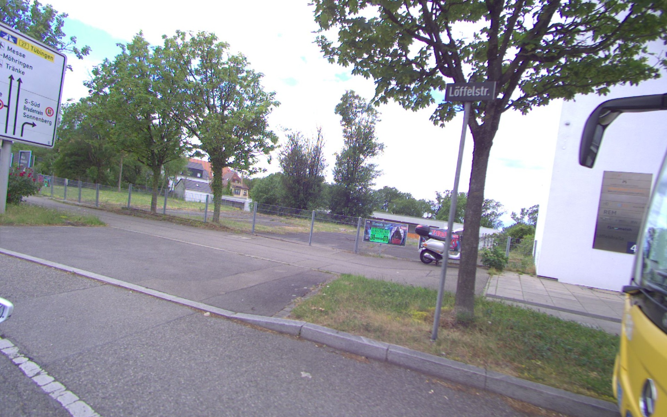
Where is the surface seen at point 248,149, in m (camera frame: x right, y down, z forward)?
(-3.90, -2.95, 15.44)

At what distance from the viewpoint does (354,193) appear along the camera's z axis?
36752 millimetres

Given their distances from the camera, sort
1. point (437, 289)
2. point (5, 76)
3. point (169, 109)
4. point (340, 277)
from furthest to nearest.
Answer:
point (169, 109)
point (5, 76)
point (340, 277)
point (437, 289)

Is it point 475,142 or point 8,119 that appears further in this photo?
point 8,119

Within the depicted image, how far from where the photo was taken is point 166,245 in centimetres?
863

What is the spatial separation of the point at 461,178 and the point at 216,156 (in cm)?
1258

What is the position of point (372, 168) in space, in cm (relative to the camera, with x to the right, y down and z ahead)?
(436, -549, 3956)

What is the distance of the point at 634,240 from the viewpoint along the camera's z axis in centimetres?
874

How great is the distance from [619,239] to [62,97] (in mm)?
18809

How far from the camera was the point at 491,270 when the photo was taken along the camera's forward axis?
9790 millimetres

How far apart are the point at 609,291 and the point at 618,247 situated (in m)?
1.11

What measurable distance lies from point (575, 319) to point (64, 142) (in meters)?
71.0

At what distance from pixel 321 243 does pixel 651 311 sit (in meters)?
11.8

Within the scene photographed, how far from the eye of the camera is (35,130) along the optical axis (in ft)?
35.0

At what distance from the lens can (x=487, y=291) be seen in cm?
714

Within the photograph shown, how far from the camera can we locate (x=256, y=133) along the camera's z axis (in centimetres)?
1606

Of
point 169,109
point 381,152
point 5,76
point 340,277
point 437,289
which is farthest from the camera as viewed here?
point 381,152

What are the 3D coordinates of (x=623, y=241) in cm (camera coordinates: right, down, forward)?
(744, 58, 884)

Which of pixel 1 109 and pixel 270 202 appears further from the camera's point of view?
pixel 270 202

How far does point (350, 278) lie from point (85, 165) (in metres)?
68.4

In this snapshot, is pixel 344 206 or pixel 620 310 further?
pixel 344 206

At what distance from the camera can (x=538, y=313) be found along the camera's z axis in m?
5.37

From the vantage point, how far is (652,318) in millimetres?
2063
